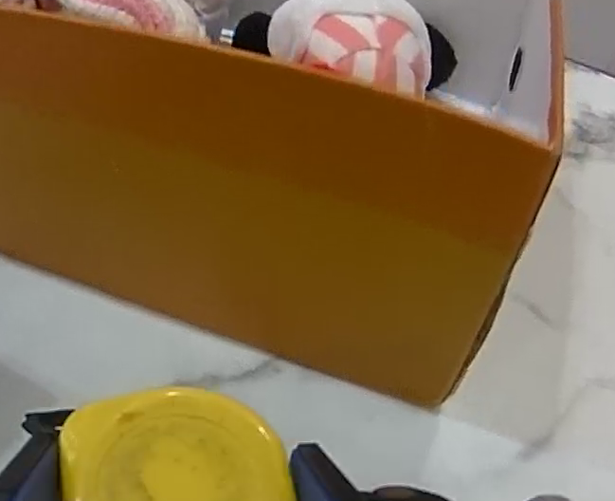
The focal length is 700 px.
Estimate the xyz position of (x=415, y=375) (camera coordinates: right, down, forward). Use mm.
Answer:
(37, 41, 233)

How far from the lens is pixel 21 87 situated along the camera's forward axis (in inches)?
8.14

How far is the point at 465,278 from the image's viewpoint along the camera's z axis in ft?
0.65

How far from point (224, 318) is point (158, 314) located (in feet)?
0.09

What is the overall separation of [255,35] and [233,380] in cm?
18.9

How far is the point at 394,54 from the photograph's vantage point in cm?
28.2

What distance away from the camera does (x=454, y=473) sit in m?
0.23

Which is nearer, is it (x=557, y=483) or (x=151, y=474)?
(x=151, y=474)

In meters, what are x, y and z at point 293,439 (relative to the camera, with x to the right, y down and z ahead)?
(-0.004, 0.062, 0.229)

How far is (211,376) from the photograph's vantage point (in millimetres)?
243

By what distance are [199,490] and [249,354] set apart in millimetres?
139

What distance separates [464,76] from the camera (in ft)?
1.25

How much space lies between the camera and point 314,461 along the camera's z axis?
11.4cm

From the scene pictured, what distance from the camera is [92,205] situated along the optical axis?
0.23 meters

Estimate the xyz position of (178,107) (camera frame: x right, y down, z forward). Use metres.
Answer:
(-0.035, -0.040, 0.193)

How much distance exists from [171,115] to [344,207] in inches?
2.19

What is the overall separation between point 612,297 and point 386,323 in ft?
0.45

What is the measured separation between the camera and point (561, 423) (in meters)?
0.25

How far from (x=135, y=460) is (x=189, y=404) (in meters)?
0.01

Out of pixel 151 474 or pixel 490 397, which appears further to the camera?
pixel 490 397
